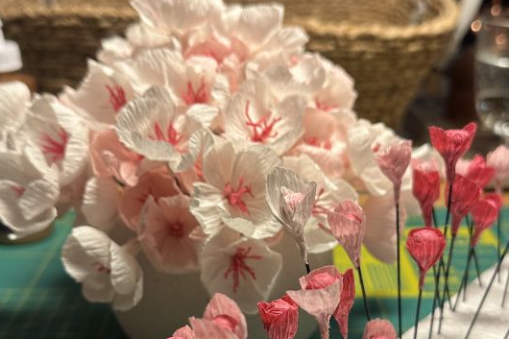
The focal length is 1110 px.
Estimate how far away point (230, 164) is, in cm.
51.9
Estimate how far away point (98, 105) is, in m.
0.55
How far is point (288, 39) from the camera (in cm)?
58.1
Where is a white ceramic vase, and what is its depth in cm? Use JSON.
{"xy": [195, 298], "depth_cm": 55.9}
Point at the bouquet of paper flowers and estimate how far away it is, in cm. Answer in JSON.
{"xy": [188, 149], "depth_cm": 51.6}
